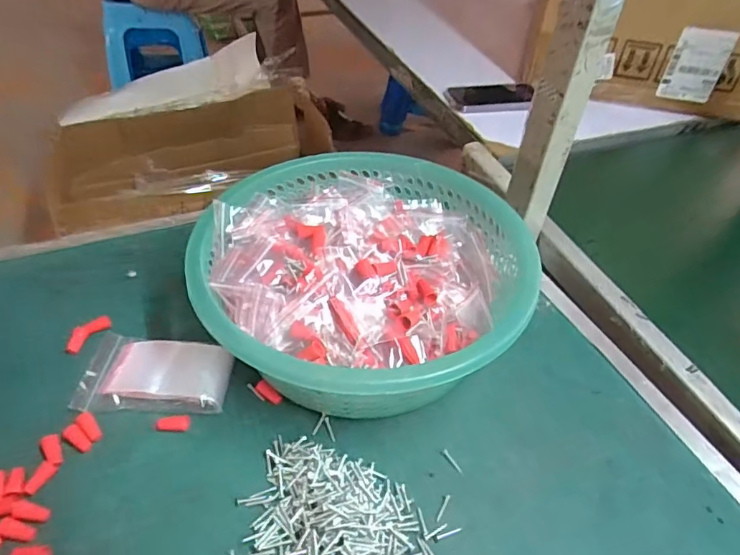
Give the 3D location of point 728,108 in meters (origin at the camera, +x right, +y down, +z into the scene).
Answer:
(0.585, -0.276, 0.844)

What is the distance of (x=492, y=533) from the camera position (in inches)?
14.09

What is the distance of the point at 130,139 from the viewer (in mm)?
1360

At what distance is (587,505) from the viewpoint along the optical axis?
377 mm

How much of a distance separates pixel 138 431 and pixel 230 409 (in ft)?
0.23

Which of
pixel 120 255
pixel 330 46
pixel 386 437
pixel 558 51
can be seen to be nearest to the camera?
pixel 386 437

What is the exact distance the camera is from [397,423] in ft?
1.37

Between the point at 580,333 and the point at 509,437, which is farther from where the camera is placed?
the point at 580,333

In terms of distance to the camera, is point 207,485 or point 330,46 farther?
point 330,46

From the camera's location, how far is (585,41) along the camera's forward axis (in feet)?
1.42

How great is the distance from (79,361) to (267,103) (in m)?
1.19

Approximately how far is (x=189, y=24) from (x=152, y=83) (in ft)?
2.36

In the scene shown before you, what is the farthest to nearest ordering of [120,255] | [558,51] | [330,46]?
[330,46]
[120,255]
[558,51]

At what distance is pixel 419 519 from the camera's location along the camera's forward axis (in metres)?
0.36

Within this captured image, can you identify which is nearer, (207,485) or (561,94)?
(207,485)

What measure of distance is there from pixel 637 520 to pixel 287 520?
0.820ft

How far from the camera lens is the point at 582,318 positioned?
513 mm

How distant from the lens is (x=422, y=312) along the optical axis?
39.7 cm

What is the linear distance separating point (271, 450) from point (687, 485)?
316 millimetres

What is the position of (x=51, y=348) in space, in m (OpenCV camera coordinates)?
(-0.274, 0.061, 0.445)

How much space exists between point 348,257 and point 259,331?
9.3cm

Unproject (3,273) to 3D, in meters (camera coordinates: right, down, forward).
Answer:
(-0.355, -0.004, 0.502)

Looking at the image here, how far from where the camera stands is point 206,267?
0.40 meters
